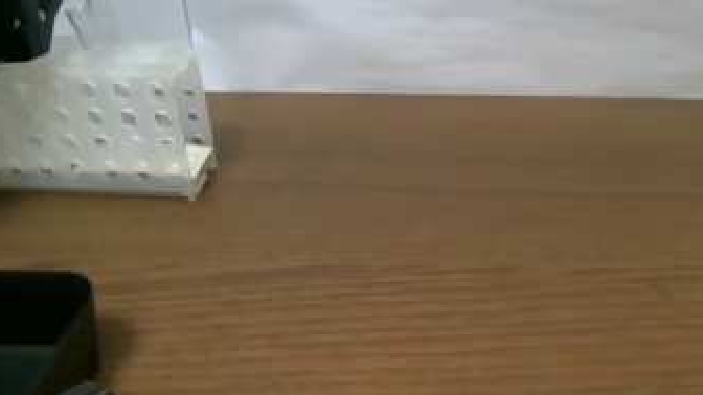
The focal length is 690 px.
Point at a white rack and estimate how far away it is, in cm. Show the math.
Position in the image: (76, 122)
Edges: (56, 51), (56, 189)
Span in pixels = 189 - 51 = 138 px
True span ~ 9.3 cm
Depth = focal length * true span / span in pixels = 690 * 9.3 / 138 = 46.5 cm
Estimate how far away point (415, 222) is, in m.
0.459
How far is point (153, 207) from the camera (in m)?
0.465
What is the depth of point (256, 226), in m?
0.449
